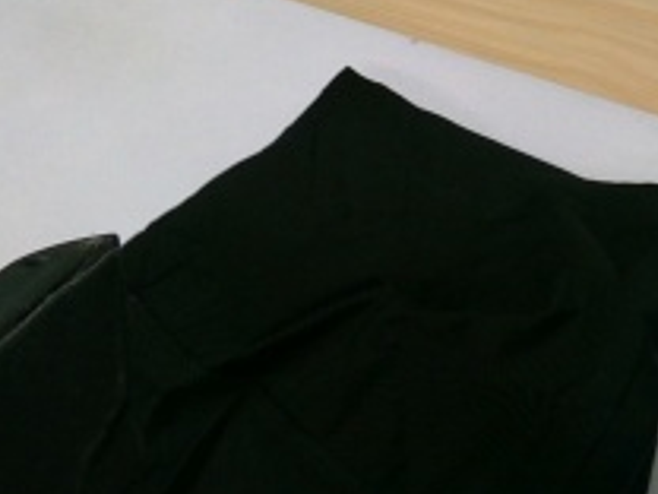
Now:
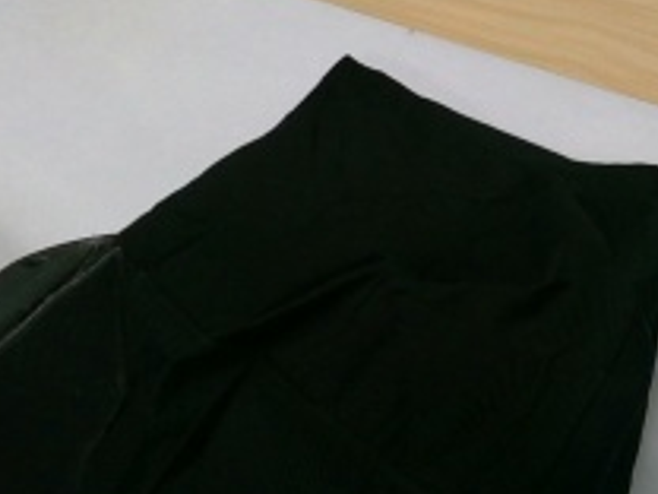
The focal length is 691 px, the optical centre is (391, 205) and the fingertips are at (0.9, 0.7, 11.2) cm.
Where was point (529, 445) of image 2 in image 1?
[532, 486]
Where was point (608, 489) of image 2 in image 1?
out of view
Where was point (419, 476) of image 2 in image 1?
out of view
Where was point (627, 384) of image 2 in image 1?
[636, 423]
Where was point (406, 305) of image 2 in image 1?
[405, 334]
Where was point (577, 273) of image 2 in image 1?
[583, 301]
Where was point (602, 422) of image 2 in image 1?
[610, 462]
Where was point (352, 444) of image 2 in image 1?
[347, 483]
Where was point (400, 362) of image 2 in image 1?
[398, 395]
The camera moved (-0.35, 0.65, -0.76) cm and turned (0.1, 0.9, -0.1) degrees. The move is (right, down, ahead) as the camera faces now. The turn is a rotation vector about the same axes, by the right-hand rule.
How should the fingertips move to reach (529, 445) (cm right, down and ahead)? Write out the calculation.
In image 1: (532, 486)
Lens distortion: small
Corrected for the turn = (532, 486) rotated by (-0.1, -0.9, 0.1) degrees = (520, 487)
Shift in y = 487 - 445 = 42 px
Pixels from centre = 487 - 205 = 282 px
Depth = (focal length * move down - pixels from centre * move ahead) / shift = (691 * 0.65 - 282 * (-0.76)) / 42 = (449.15 - (-214.32)) / 42 = 663.47 / 42 = 15.8 cm
Right of the camera = (x - centre x) * depth / focal length = (529 - 391) * 15.8 / 691 = 3.2 cm
Down from the camera = (y - centre y) * depth / focal length = (445 - 205) * 15.8 / 691 = 5.5 cm
Offset = (right, down, depth) - fingertips = (3.2, 5.5, 15.8) - (0.9, 0.7, 11.2) = (2.3, 4.8, 4.6) cm
Would closing now pinch that exact spot? no
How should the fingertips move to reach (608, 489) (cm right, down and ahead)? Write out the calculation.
In image 1: out of view, so can't triangulate
Depth: about 16.4 cm
Right of the camera = (x - centre x) * depth / focal length = (608 - 391) * 16.4 / 691 = 5.2 cm
Down from the camera = (y - centre y) * depth / focal length = (489 - 205) * 16.4 / 691 = 6.7 cm
Offset = (right, down, depth) - fingertips = (5.2, 6.7, 16.4) - (0.9, 0.7, 11.2) = (4.3, 6.0, 5.2) cm
Would closing now pinch that exact spot? no
